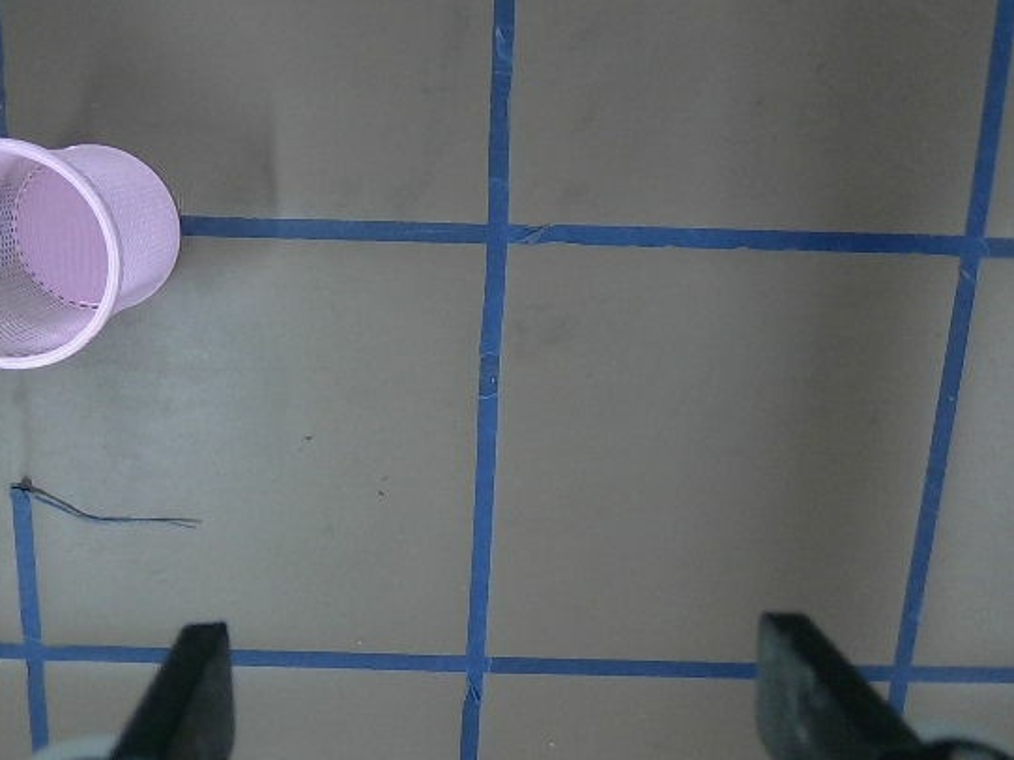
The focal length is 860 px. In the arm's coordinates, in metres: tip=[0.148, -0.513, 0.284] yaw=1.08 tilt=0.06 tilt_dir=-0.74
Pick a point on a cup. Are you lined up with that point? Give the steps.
Cup: at (28, 251)
Spot straight below the gripper: (458, 353)
Error right in the picture ≈ -0.213 m
Error up in the picture ≈ 0.056 m
Picture right, in the arm's axes = (cos(yaw), sin(yaw)) = (cos(1.08), sin(1.08)) = (0.471, 0.882)
Picture up, in the arm's axes = (-sin(yaw), cos(yaw)) = (-0.882, 0.471)
Move = error right * picture right + error up * picture up = -0.213 * (0.471, 0.882) + 0.056 * (-0.882, 0.471) = (-0.150, -0.161) m
Goal = tip + move = (0.148, -0.513) + (-0.150, -0.161) = (-0.002, -0.674) m
Length of the move = sqrt((-0.150)^2 + (-0.161)^2) = 0.220 m
Lined up (within 0.02 m)? 0.220 >= 0.02, so no
